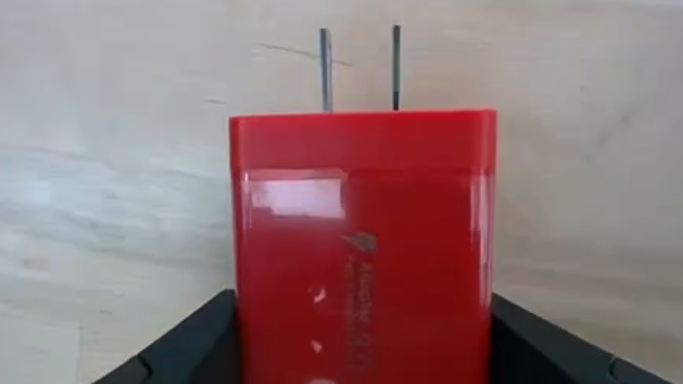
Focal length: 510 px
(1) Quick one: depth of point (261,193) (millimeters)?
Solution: 87mm
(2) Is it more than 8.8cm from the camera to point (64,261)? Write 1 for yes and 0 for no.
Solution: 1
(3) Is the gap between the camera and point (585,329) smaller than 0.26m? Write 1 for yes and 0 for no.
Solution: 1
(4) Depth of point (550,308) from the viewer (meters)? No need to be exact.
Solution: 0.11m
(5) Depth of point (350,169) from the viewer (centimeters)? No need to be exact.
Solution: 9cm
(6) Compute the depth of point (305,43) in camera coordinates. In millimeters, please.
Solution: 116mm
